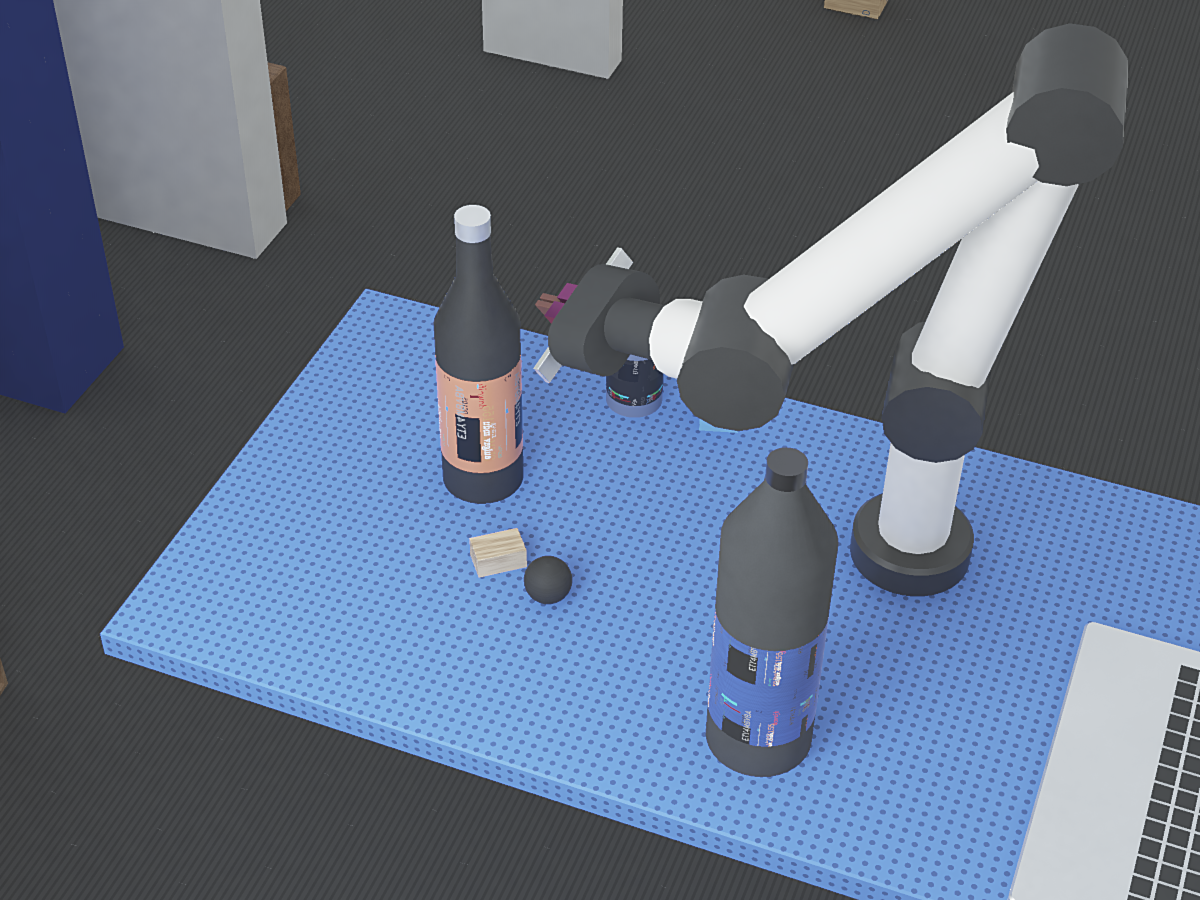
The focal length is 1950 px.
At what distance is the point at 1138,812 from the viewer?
1542mm

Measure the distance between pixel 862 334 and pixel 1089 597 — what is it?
170.8 centimetres

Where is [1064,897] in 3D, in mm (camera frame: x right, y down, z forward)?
(354, 341, 1484)

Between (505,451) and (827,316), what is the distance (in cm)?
42.2

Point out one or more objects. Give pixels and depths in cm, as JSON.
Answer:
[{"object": "bottle", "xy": [770, 622], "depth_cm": 145.1}, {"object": "ball", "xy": [548, 579], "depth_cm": 168.4}]

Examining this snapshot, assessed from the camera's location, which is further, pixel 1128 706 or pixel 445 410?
pixel 445 410

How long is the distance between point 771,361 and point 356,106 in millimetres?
2617

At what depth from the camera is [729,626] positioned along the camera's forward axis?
1479 mm

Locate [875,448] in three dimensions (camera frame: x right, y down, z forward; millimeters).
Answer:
(264, -1, 1865)

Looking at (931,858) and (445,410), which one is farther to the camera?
(445,410)

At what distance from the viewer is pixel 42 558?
2.99m

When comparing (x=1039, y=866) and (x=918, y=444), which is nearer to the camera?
(x=1039, y=866)

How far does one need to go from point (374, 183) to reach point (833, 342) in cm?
95.4

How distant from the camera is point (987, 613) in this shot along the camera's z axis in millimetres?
1711

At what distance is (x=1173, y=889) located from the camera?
4.885 feet

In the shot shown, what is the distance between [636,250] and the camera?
3.57m

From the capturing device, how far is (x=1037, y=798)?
1552mm

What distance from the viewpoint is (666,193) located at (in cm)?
370.1
